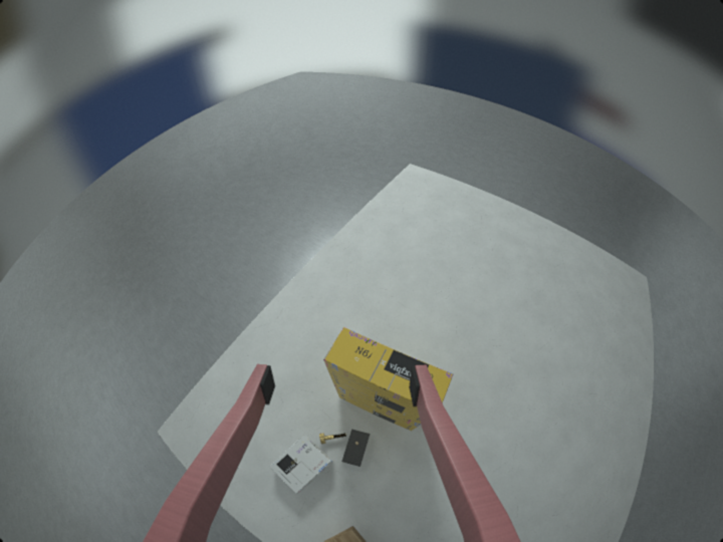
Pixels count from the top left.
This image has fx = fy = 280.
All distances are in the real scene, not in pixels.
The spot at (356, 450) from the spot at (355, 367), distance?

21 centimeters

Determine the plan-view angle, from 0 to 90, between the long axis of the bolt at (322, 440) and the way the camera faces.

79°

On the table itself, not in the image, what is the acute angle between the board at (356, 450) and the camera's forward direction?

17°

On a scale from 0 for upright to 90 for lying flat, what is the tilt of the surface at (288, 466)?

90°

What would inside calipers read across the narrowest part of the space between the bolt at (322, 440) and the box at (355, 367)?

5 centimeters

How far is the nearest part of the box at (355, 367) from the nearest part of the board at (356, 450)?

3 centimeters

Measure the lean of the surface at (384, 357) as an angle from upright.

90°

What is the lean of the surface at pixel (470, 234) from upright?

90°

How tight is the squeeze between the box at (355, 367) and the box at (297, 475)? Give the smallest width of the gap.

9 centimeters

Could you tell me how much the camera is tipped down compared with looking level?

52°

